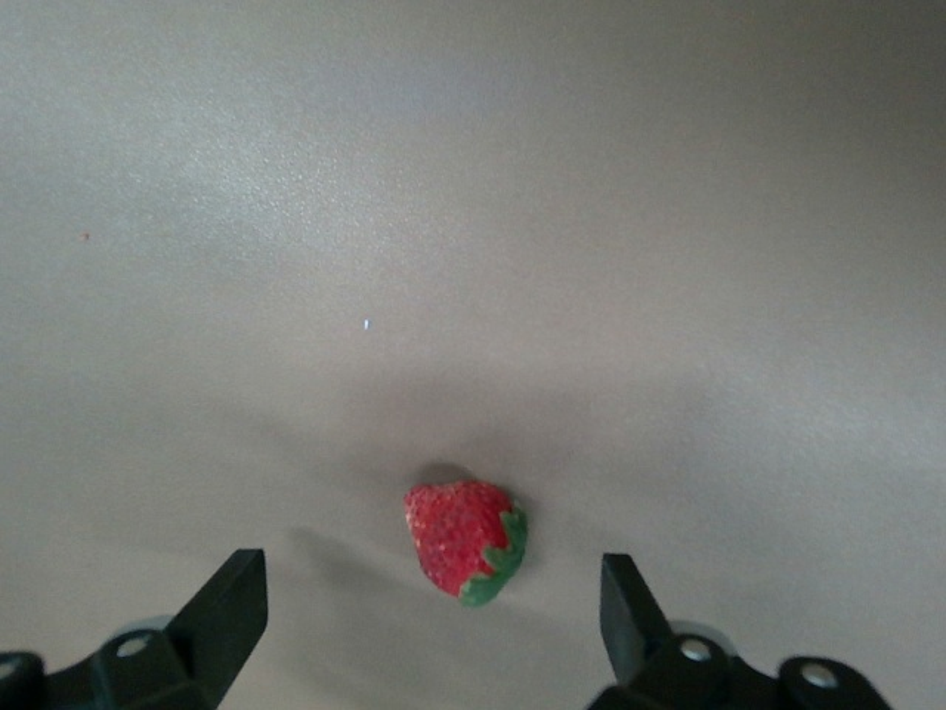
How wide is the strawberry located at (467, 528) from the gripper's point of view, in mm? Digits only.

30

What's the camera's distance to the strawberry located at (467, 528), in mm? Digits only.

148

